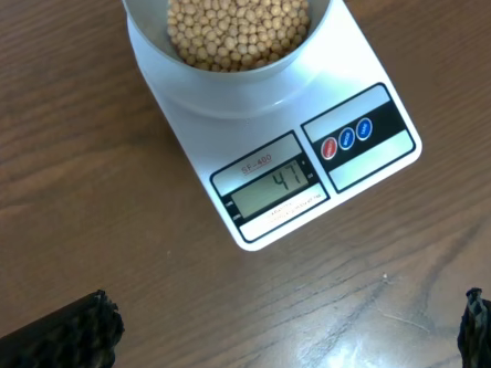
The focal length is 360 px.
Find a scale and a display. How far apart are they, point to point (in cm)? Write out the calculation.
Scale: at (295, 132), depth ≈ 25.1 cm
Display: at (285, 179), depth ≈ 25.3 cm
Gap in the image plane ≈ 3.4 cm
Depth gap = 25.3 - 25.1 = 0.2 cm
Total distance = sqrt(gap in the image plane^2 + depth gap^2) = sqrt(3.4^2 + 0.2^2) = 3.4 cm
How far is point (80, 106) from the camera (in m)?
0.269
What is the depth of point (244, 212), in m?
0.249
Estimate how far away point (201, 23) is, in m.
0.223
